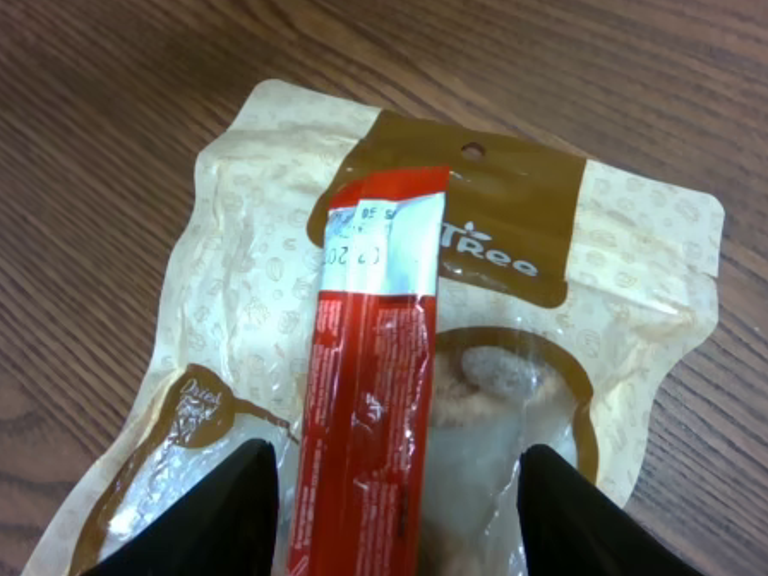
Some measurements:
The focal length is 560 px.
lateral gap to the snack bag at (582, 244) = right: 5.0cm
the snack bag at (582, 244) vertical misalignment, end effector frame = up: 1.2cm
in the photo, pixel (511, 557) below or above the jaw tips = below
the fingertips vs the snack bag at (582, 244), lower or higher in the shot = lower
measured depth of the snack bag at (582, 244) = 15.7cm
